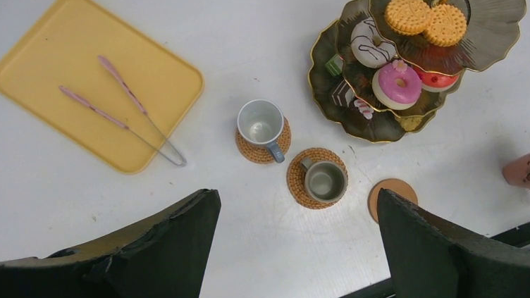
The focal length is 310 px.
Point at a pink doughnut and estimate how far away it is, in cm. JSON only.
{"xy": [395, 80], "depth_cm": 42.6}
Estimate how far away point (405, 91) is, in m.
0.417
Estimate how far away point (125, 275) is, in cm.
7.2
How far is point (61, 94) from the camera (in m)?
0.519
